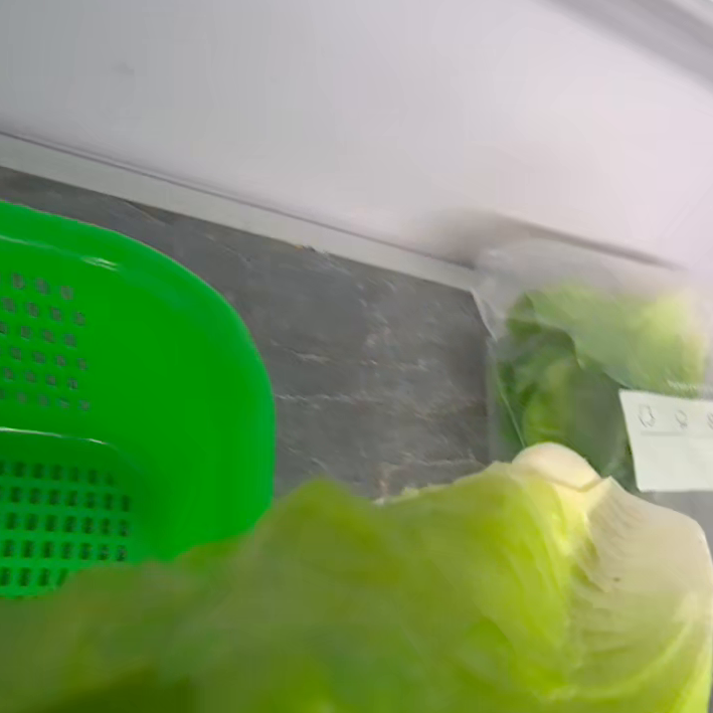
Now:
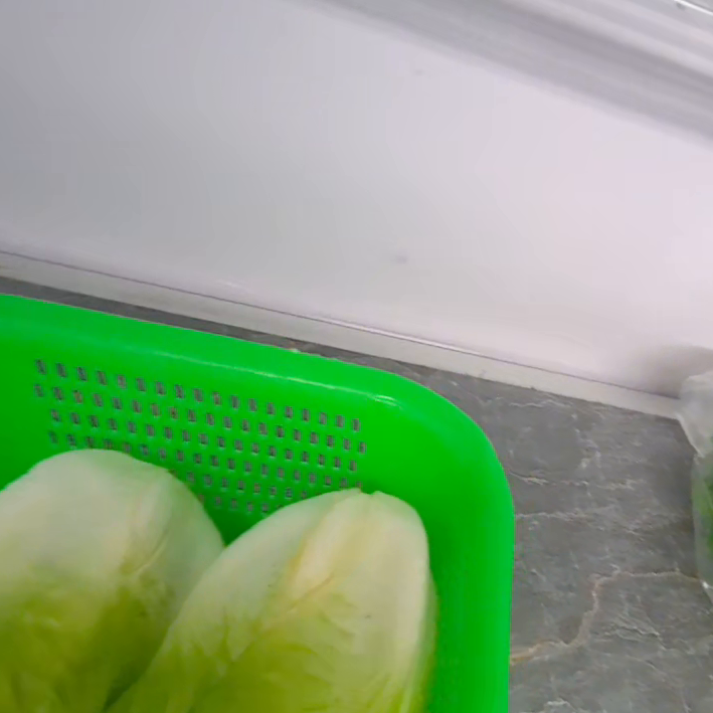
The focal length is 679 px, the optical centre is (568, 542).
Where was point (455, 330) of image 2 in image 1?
[210, 168]
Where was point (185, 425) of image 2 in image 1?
out of view
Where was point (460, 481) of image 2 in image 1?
[207, 366]
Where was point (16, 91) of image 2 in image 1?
out of view
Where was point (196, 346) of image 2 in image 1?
out of view
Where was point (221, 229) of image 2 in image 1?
out of view
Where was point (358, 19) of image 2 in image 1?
out of view
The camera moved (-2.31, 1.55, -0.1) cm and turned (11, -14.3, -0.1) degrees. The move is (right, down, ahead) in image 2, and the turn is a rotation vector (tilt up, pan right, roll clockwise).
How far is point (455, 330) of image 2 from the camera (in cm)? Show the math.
In image 1: (210, 168)
Lens distortion: small, but non-square pixels can throw off triangulation
Depth by eye: about 47.9 cm
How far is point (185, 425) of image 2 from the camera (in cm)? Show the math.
In image 1: out of view, so can't triangulate
Depth by eye: about 30.6 cm
